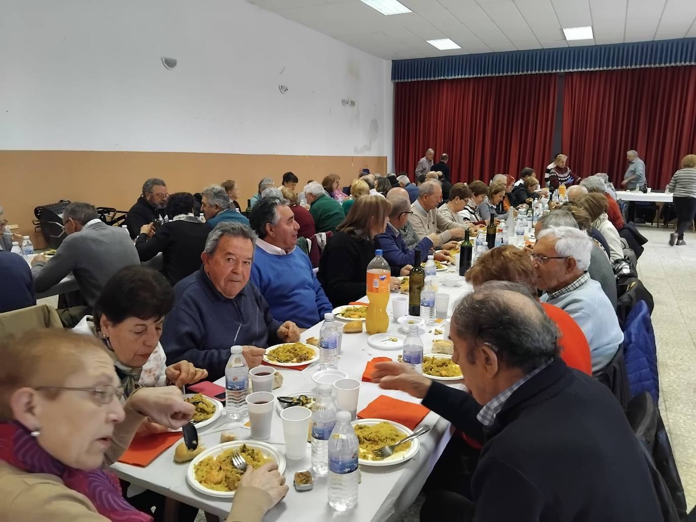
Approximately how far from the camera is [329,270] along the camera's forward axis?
11.1 ft

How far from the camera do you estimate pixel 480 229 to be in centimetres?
580

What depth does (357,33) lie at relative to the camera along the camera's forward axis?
9719 millimetres

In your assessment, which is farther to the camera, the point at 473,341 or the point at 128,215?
the point at 128,215

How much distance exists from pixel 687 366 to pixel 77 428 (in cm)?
439

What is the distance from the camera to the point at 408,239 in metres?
4.53

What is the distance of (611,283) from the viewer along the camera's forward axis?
9.74 feet

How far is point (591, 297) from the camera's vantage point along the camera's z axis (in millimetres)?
2201

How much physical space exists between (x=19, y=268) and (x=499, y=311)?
9.00 ft

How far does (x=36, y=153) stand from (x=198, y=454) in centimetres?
531

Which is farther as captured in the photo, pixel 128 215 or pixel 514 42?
pixel 514 42

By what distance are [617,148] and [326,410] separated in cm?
1204

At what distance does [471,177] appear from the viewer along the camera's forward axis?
1282 cm

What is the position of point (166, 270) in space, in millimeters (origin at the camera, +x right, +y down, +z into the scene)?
(-1482, 75, 4012)

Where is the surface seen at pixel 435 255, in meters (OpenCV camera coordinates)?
(0.73, -0.04, 4.10)

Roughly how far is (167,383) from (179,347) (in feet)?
0.86

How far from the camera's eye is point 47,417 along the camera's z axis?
0.84m

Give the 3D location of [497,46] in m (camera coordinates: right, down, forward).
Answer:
(3.30, -4.74, 10.84)

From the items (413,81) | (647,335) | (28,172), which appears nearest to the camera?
(647,335)

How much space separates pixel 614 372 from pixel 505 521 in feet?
3.81

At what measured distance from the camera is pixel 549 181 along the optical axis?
10.4 m

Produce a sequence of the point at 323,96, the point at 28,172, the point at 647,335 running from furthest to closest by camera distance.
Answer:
the point at 323,96, the point at 28,172, the point at 647,335

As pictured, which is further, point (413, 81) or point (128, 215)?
point (413, 81)
